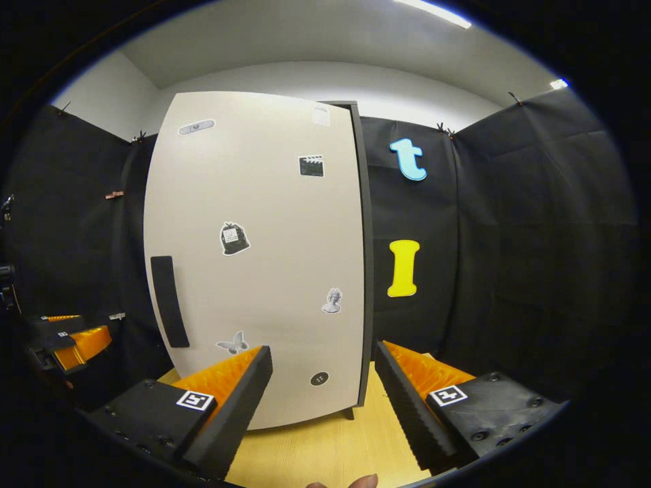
**Question:** Depth reading at the spot at x=405, y=165, in inches? No need to be exact.
**Answer:** Maybe 36 in.

**Question:** Can you tell how much farther the camera is from the spot at x=458, y=295 than from the spot at x=223, y=390, in inches? No need to be exact.
**Answer:** Estimated 33 in.

**Question:** Tell me the distance from the camera to the spot at x=413, y=298. Use inches. No need to be exact.
**Answer:** It's 37 in away.

**Question:** Distance between the spot at x=458, y=295 and the spot at x=348, y=376 please
Use inches. No need to be exact.
**Answer:** It comes to 33 in.

